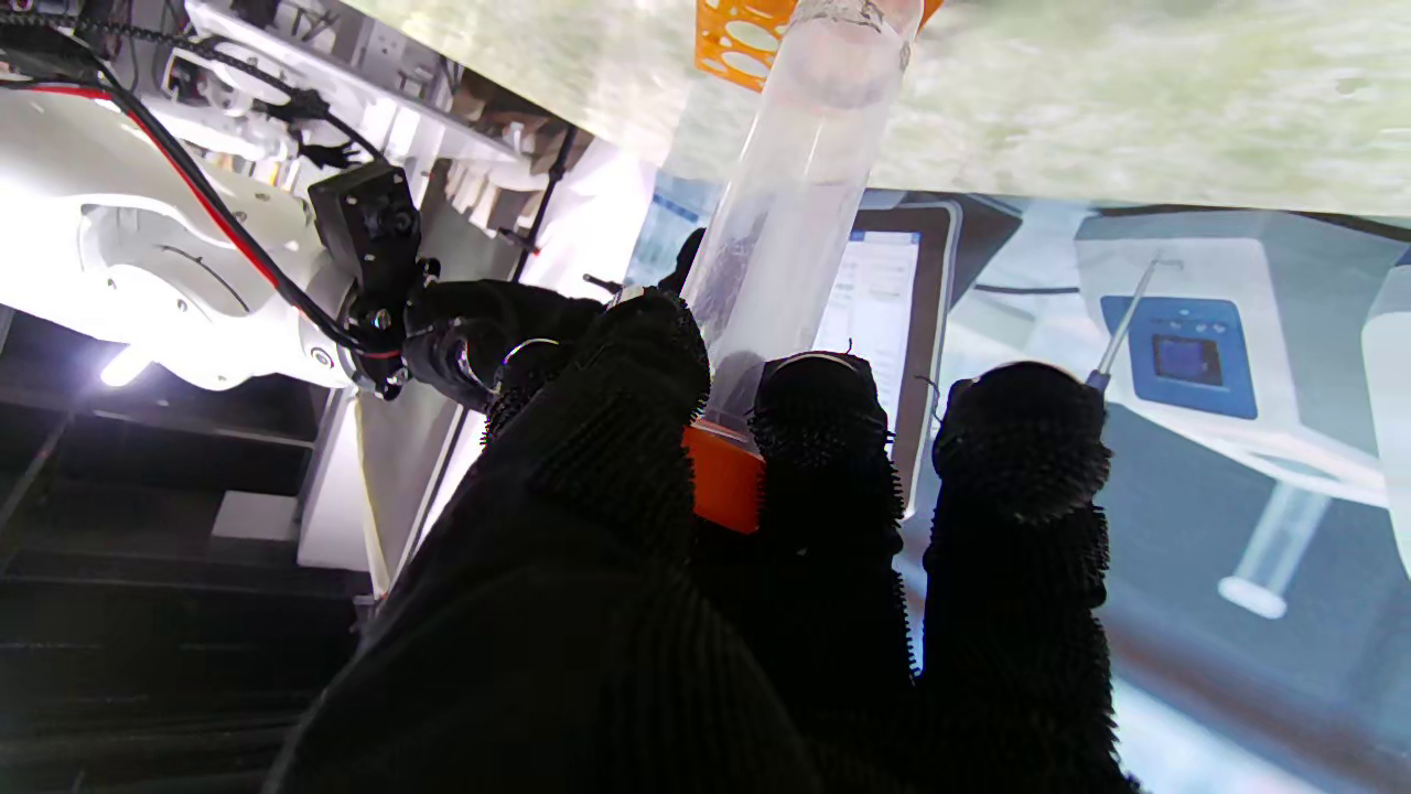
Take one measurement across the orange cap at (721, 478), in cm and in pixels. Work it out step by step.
Physical size ≈ 2.0 cm
Edge pixels: (717, 523), (726, 428)
Size in pixels = √((726 − 717)² + (523 − 428)²) = 95 px
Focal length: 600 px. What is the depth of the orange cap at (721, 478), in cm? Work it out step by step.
Distance = focal length × physical size / size in pixels = 600 × 2.0 / 95 = 12.6 cm
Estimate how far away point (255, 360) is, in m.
0.306
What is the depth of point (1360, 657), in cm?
40.3
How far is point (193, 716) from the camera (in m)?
2.516
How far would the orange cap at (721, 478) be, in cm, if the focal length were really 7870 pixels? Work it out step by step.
Distance = focal length × physical size / size in pixels = 7870 × 2.0 / 95 = 165.7 cm
